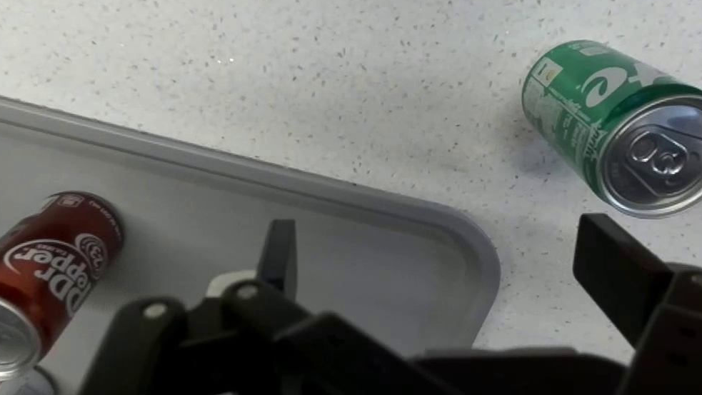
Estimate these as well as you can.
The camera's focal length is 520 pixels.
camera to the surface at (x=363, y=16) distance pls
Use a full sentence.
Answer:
The surface at (x=363, y=16) lies at roughly 0.283 m from the camera.
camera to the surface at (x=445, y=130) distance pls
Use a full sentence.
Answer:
The surface at (x=445, y=130) lies at roughly 0.312 m from the camera.
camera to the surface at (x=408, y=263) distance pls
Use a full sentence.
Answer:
The surface at (x=408, y=263) lies at roughly 0.347 m from the camera.
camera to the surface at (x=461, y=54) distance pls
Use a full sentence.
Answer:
The surface at (x=461, y=54) lies at roughly 0.293 m from the camera.
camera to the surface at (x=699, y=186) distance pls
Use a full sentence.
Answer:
The surface at (x=699, y=186) lies at roughly 0.215 m from the camera.
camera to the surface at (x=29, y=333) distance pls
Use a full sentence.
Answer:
The surface at (x=29, y=333) lies at roughly 0.245 m from the camera.
